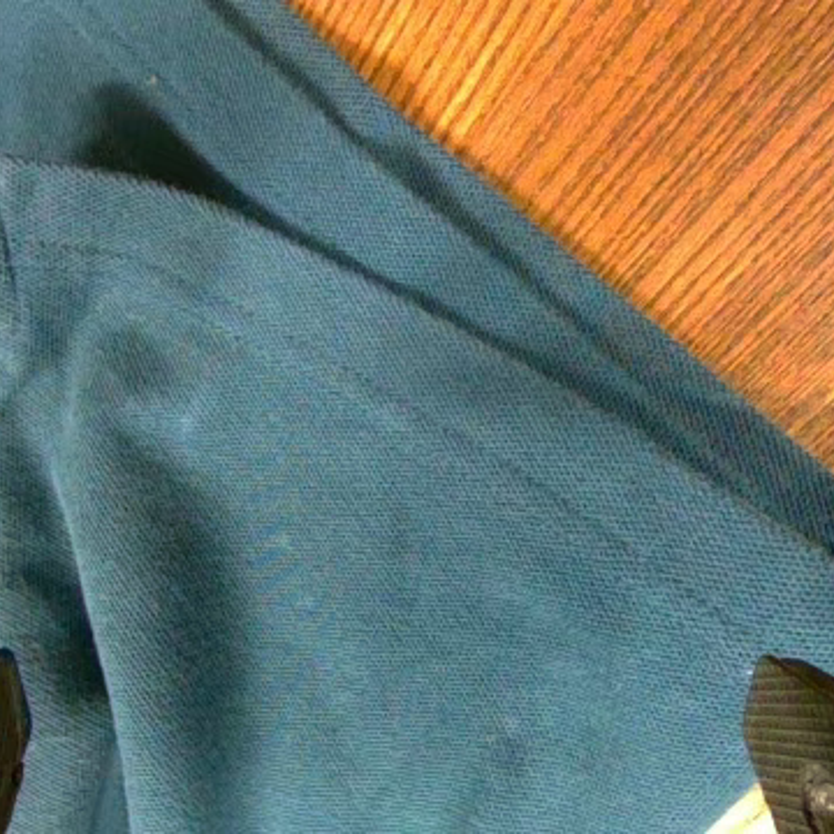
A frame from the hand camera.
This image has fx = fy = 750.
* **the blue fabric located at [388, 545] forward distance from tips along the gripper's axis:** 5.6 centimeters
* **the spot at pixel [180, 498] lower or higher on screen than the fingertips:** higher
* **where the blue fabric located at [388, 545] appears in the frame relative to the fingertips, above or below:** above
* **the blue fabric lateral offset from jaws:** left by 0.3 centimeters
